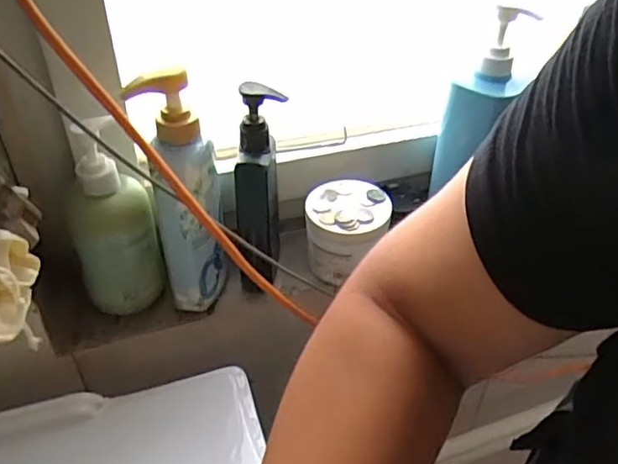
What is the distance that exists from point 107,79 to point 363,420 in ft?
1.227

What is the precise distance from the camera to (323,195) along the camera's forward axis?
599mm

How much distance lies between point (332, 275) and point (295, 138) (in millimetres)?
146

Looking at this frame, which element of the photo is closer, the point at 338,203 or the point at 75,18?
the point at 75,18

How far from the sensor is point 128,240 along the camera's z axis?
512 millimetres

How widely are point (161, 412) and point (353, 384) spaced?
29.0 centimetres

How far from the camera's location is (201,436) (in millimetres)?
502

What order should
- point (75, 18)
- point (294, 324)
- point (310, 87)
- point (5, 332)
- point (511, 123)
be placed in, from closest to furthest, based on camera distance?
1. point (511, 123)
2. point (5, 332)
3. point (75, 18)
4. point (310, 87)
5. point (294, 324)

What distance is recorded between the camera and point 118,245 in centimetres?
50.9

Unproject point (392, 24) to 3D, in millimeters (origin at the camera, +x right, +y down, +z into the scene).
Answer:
(70, -173, 494)

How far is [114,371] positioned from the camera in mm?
560

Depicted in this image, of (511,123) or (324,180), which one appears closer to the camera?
(511,123)

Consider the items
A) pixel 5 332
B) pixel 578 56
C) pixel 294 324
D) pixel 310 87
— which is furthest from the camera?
pixel 294 324

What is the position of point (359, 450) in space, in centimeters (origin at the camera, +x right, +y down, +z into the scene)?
(2.3, 10.0, 27.2)

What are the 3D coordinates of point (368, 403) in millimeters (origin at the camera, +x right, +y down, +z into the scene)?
(28, 80, 277)

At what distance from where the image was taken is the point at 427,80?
1.958 feet

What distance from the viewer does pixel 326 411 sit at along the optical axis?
11.21 inches

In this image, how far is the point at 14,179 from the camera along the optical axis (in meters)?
0.524

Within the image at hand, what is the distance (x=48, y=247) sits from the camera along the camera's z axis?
1.901 feet

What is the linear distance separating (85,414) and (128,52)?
0.295m

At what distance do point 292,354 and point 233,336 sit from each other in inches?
2.44

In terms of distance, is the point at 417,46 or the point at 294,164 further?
the point at 294,164

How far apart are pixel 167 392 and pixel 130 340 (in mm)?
63
